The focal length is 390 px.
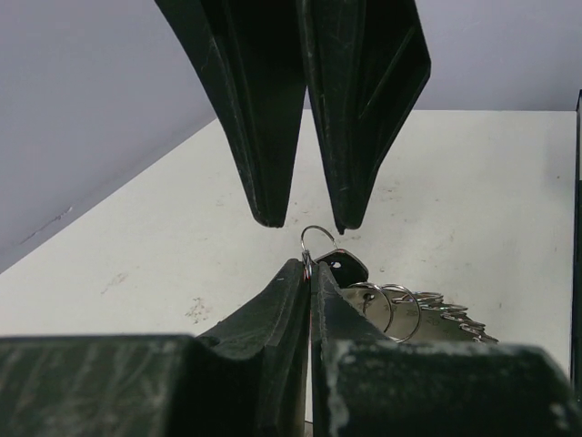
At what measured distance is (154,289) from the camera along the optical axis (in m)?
0.486

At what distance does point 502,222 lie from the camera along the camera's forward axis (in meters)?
0.427

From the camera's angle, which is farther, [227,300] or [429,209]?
[429,209]

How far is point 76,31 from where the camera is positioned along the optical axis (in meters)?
0.673

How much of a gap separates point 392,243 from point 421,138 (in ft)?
0.840

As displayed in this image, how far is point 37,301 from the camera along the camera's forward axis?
0.521 meters

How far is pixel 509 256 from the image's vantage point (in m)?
0.386

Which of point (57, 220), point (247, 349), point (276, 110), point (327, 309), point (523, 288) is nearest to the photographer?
point (247, 349)

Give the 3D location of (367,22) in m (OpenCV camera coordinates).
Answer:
(0.026, -0.067, 0.132)

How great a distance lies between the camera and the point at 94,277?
535 mm

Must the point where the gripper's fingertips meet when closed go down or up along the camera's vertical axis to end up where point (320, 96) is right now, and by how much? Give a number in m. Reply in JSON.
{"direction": "up", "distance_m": 0.059}

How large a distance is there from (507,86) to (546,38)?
3.62 inches

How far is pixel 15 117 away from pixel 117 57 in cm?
20.8

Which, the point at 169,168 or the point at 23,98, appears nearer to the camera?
the point at 23,98

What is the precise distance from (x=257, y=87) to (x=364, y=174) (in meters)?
0.051

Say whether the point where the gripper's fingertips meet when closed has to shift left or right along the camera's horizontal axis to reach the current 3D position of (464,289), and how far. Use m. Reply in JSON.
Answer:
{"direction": "right", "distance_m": 0.162}

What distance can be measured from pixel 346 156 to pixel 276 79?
51 mm

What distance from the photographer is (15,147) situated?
2.080ft

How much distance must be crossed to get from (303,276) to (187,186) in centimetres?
58.6

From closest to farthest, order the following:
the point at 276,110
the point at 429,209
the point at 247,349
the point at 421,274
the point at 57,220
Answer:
the point at 247,349
the point at 276,110
the point at 421,274
the point at 429,209
the point at 57,220

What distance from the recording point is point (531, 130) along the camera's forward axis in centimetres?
56.5

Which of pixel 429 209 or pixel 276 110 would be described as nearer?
pixel 276 110

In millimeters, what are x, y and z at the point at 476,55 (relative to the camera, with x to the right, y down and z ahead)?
(320, -280, 654)

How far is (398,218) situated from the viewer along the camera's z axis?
477 mm

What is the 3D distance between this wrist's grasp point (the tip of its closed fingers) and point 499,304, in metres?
0.276

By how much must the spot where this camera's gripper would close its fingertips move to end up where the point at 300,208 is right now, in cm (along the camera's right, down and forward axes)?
(0.7, -3.2, 39.6)

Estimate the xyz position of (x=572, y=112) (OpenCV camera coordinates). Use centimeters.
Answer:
(44.1, -16.6, 57.9)
